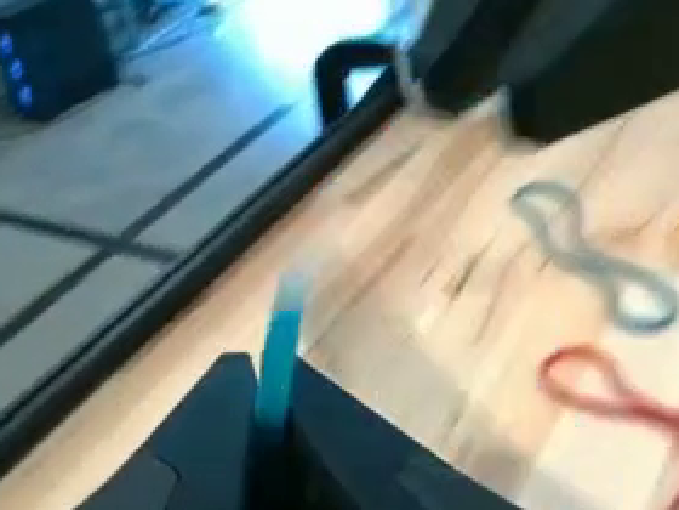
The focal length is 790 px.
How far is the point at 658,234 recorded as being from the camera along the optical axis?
0.474 m

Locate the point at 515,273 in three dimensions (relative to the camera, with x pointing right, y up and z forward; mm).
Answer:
(95, -10, 466)

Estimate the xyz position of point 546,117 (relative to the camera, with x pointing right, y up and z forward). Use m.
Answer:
(0.022, 0.015, 0.092)

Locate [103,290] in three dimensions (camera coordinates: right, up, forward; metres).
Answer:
(-0.660, -0.099, 2.118)

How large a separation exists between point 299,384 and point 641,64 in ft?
0.177

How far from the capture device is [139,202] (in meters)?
2.511

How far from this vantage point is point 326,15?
12.441ft

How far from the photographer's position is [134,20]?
3.788m

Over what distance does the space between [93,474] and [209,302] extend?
0.142 m

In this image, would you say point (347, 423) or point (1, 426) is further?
point (1, 426)

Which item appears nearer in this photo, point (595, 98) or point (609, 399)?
point (595, 98)

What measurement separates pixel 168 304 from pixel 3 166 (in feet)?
9.330

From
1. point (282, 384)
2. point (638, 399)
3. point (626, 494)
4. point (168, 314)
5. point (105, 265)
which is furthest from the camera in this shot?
point (105, 265)

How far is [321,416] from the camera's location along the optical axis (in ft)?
0.277

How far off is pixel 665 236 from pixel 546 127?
0.410m

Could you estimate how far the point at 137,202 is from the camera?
99.02 inches

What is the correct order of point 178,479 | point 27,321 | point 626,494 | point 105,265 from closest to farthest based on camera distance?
point 178,479 → point 626,494 → point 27,321 → point 105,265

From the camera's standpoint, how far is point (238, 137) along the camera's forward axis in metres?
2.812

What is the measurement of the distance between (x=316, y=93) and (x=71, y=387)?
0.406 meters

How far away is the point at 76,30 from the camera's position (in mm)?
3318

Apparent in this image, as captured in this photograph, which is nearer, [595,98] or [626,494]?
[595,98]

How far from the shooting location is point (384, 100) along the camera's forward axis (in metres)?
0.671
